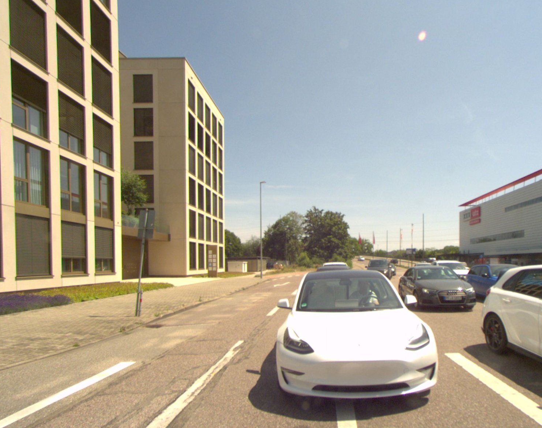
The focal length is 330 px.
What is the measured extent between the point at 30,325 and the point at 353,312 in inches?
395

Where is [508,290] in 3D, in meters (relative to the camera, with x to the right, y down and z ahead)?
(3.74, 1.17, 4.67)

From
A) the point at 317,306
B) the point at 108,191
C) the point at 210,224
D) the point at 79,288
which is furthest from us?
the point at 210,224

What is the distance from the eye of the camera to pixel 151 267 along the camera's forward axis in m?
36.8

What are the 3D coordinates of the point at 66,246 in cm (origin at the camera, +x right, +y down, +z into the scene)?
(-1114, 201, 2025)

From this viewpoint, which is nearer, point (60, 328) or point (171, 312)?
point (60, 328)

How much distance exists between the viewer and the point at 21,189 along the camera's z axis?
18360 mm

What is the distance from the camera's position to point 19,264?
17.3 meters

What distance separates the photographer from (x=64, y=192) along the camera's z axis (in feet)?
68.1

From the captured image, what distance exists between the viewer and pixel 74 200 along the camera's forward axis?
85.3ft

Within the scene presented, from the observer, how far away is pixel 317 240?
76.7 meters

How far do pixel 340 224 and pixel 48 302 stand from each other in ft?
230

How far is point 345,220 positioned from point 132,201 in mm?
54168

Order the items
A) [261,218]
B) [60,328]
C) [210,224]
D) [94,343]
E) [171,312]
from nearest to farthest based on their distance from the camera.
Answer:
1. [94,343]
2. [60,328]
3. [171,312]
4. [261,218]
5. [210,224]

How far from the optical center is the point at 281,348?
11.5ft

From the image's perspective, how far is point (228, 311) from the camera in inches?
495

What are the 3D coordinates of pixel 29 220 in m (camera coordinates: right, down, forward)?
(-11.48, 0.52, 18.14)

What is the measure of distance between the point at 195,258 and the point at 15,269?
74.5ft

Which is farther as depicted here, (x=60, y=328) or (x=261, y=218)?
(x=261, y=218)

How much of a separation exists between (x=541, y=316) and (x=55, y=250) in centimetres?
2138

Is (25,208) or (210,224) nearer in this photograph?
(25,208)

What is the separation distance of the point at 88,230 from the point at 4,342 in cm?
1457

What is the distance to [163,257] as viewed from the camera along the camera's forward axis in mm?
36793
